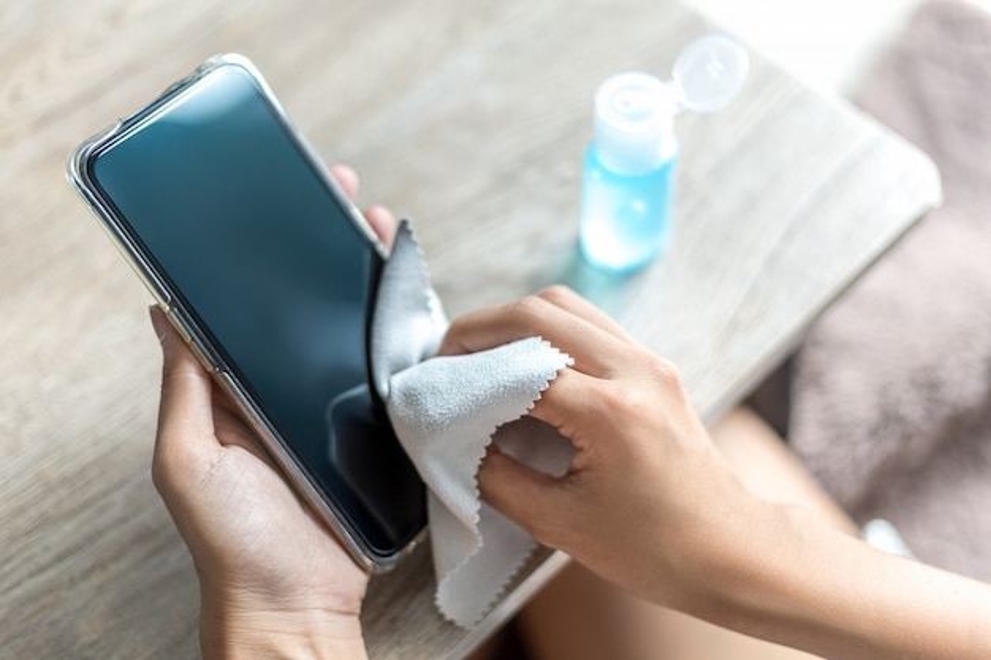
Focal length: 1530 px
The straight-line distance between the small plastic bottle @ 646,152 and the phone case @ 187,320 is 154 mm.
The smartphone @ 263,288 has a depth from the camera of 485 mm.
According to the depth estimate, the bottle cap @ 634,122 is 485 mm from the camera.
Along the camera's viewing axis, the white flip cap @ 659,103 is 486 mm out.
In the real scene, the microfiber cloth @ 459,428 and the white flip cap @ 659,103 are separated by 121 mm, point to point.
